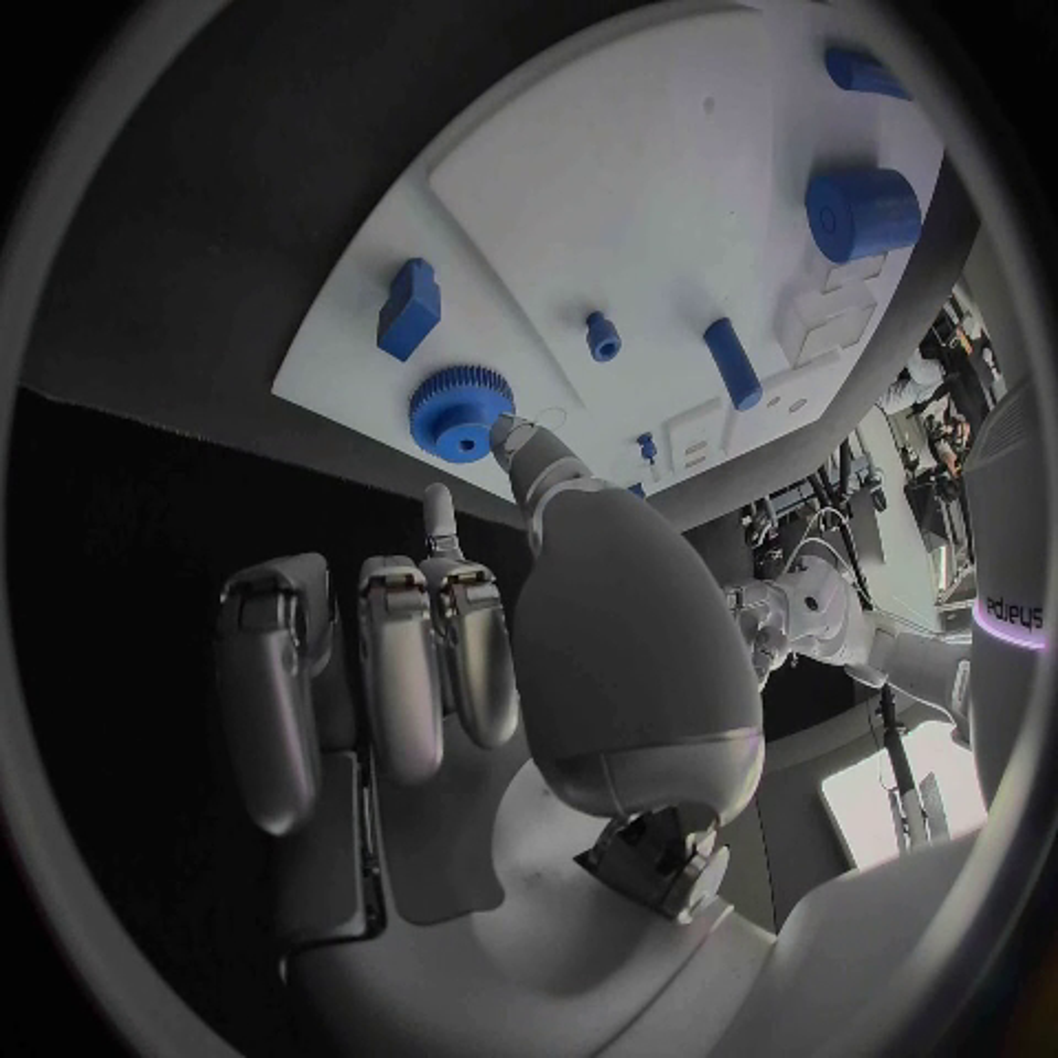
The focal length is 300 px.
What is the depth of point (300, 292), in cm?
8.3
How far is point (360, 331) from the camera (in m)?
0.103
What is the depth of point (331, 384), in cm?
12.0
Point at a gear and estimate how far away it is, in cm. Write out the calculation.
Location: (457, 413)
Opposite edges: (432, 455), (481, 369)
Apparent size = sqrt((481 - 432)**2 + (455 - 369)**2) = 99 px
Actual size ~ 4.5 cm
Distance from the camera = focal length * actual size / apparent size = 300 * 4.5 / 99 = 13.6 cm
